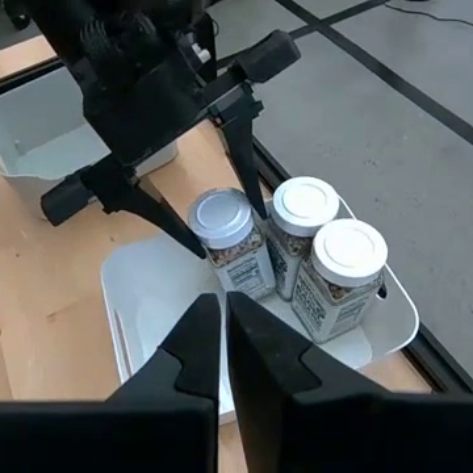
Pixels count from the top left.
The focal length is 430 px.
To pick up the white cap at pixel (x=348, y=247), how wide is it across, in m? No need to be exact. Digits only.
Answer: 0.05
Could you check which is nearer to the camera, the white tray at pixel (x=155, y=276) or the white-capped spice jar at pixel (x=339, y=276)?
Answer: white-capped spice jar
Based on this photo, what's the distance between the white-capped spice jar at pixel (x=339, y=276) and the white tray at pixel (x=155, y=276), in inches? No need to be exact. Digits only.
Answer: 6
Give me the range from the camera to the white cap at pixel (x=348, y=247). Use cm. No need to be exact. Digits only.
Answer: 27
